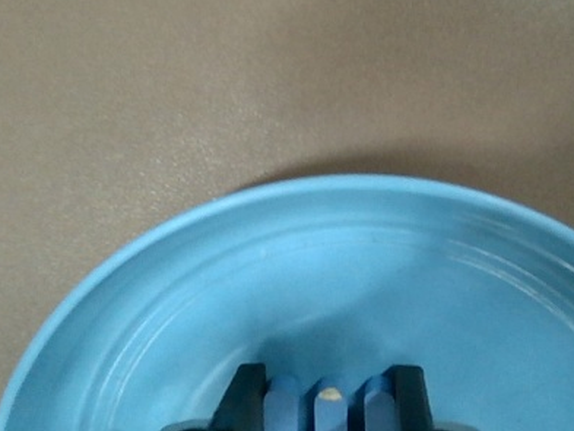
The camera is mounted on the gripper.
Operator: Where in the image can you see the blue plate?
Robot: 549,300
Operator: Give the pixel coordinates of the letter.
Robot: I don't see any letter in this image.
